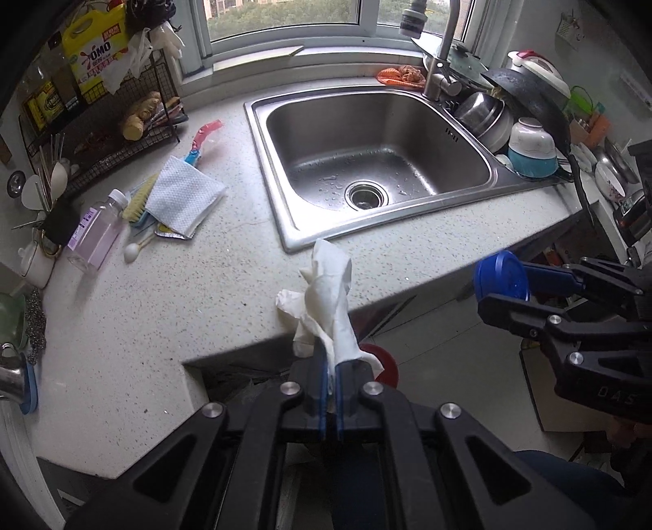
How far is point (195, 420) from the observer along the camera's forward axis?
60 millimetres

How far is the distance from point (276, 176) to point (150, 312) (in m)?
0.238

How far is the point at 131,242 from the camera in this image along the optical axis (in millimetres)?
265

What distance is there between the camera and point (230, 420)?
66mm

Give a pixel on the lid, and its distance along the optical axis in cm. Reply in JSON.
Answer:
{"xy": [502, 277], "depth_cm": 10.9}

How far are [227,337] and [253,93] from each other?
0.520m

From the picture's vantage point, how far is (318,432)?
0.220 ft

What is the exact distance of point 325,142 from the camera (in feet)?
1.748

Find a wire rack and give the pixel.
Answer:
[102,122]

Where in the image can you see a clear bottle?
(98, 231)

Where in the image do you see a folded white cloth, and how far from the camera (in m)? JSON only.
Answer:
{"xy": [182, 196], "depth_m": 0.272}

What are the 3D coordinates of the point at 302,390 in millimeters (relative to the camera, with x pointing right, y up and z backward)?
(-9, -41, -80)

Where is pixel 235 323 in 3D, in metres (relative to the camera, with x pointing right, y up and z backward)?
(-0.093, -0.049, -0.230)

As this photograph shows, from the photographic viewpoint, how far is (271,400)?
0.236 feet

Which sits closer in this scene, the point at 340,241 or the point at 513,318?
the point at 513,318

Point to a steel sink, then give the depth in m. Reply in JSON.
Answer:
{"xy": [378, 163], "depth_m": 0.586}

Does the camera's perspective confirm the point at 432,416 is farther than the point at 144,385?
No

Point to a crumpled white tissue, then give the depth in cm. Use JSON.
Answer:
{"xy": [327, 301], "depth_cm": 12.6}

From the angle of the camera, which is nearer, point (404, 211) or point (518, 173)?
point (404, 211)

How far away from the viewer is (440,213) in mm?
296

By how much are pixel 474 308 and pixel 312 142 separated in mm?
1008

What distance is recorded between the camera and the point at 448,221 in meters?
0.291

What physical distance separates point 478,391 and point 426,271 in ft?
3.205
